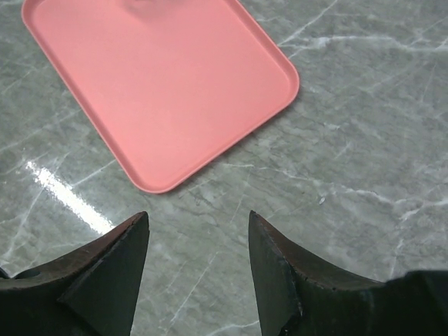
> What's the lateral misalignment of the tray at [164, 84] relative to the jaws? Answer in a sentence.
Seen from the wrist camera, the tray at [164, 84] is offset from the fingertips by 0.048 m left.
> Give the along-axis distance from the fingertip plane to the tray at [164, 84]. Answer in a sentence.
Projected onto the approach axis, the distance from the fingertips to the tray at [164, 84] comes to 0.232 m.
